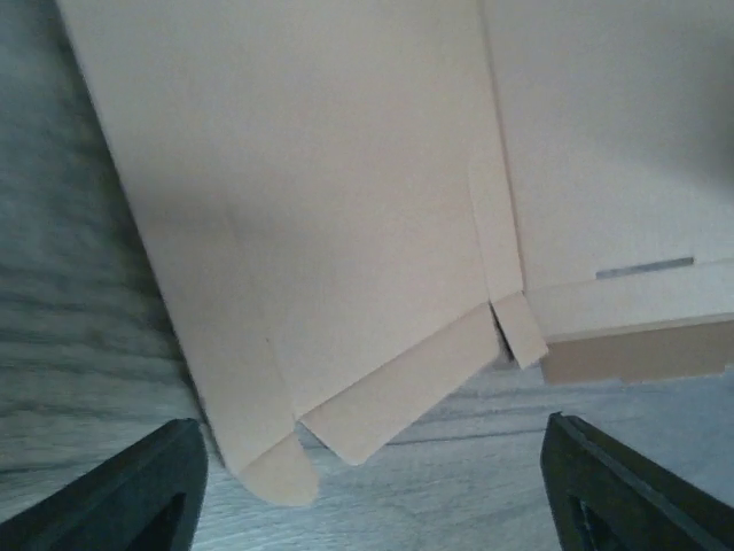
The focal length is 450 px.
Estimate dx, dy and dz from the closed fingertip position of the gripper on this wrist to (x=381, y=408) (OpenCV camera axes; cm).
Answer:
(0.4, 2.2, 10.2)

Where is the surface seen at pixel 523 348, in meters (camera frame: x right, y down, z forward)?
(0.086, 0.039, 0.255)

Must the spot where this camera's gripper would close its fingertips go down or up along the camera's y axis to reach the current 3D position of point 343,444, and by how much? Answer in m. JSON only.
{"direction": "down", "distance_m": 0.033}

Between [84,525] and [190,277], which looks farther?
[190,277]

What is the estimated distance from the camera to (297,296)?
179mm

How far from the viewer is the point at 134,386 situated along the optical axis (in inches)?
5.54

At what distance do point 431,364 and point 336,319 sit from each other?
58 mm

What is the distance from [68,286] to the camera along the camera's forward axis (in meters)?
0.134

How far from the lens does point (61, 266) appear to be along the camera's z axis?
134 millimetres

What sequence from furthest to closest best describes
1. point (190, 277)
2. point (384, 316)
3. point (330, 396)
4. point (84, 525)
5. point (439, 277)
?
point (439, 277) → point (384, 316) → point (330, 396) → point (190, 277) → point (84, 525)

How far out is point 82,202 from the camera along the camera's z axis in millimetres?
140

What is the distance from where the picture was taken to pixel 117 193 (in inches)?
5.78

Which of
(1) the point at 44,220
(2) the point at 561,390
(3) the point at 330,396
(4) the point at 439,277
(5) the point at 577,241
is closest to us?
(1) the point at 44,220

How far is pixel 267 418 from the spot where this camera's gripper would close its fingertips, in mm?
82

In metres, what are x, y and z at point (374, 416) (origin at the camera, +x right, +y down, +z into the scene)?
(0.001, 0.059, 0.194)

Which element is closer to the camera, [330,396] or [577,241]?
[330,396]

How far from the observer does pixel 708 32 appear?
8.61 inches

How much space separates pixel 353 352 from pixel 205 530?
8.3cm

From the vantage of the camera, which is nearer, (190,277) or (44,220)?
(44,220)

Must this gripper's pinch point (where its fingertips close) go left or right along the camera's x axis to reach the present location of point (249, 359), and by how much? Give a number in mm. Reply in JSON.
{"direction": "left", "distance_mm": 45}

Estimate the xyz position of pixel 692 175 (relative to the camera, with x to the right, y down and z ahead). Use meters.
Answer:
(0.168, -0.055, 0.233)

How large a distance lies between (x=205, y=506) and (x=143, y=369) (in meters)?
0.050

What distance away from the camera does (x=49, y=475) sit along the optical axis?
124 millimetres

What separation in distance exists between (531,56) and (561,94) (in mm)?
26

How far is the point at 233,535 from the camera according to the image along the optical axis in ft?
0.495

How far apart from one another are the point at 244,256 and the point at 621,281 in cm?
20.7

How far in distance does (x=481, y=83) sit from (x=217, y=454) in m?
0.222
